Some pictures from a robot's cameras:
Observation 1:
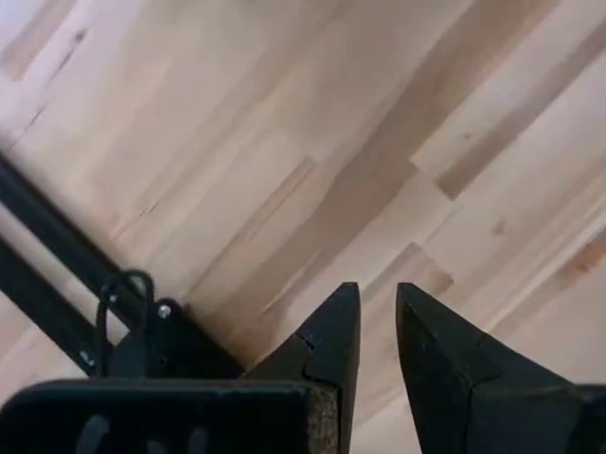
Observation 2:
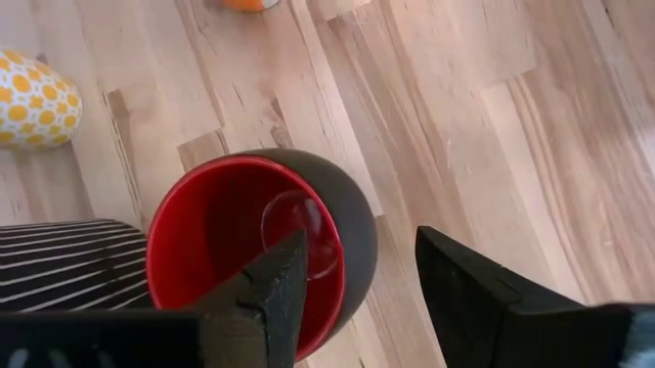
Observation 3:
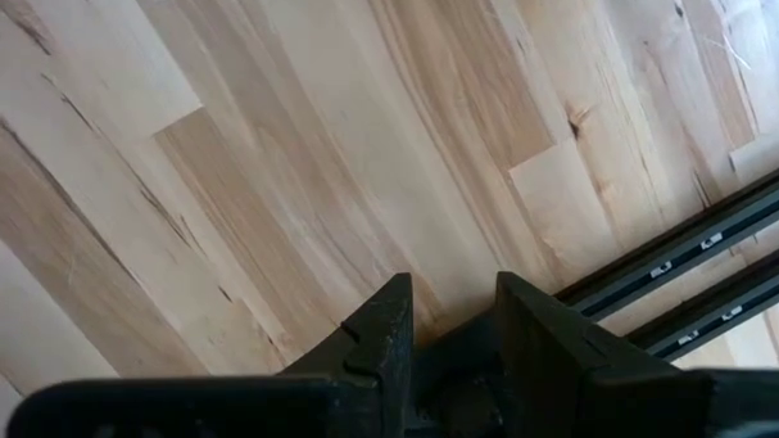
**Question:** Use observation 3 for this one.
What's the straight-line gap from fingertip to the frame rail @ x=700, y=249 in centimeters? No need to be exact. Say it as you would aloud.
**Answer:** twenty-three centimetres

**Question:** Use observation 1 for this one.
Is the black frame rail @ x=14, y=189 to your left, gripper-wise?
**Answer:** yes

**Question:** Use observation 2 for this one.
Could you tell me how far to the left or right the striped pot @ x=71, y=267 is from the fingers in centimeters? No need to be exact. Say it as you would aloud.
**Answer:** sixteen centimetres left

